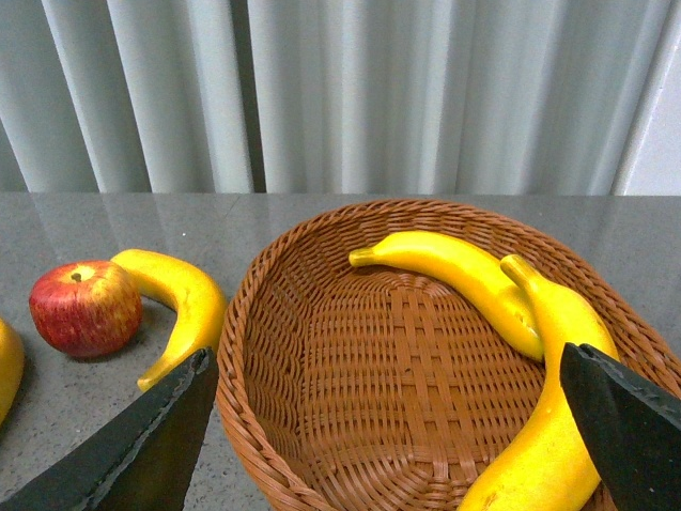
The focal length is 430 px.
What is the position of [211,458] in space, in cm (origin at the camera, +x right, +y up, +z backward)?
(-7.7, -12.1, -25.1)

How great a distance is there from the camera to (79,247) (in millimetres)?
485

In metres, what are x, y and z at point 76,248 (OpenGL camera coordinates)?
(-0.302, 0.008, -0.485)

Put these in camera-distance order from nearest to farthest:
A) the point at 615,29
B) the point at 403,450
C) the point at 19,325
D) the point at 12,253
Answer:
the point at 403,450
the point at 19,325
the point at 12,253
the point at 615,29

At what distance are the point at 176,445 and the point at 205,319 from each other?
23.9cm

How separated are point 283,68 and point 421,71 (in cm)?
18.4

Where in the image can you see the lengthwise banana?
(555, 364)

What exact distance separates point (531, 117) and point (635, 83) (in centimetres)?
13.4

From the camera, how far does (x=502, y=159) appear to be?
62.6 cm

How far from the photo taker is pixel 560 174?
2.081 feet

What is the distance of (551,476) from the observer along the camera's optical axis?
0.178 meters

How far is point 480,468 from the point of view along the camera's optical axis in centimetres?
23.3

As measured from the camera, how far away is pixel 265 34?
0.531 meters

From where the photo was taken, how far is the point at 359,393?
0.280m

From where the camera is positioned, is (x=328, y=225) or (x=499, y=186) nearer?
(x=328, y=225)

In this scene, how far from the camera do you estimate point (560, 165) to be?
629 millimetres

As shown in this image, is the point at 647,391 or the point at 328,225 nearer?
the point at 647,391

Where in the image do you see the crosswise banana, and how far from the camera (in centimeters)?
[459, 277], 35.8 centimeters

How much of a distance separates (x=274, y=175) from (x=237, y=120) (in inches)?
3.60
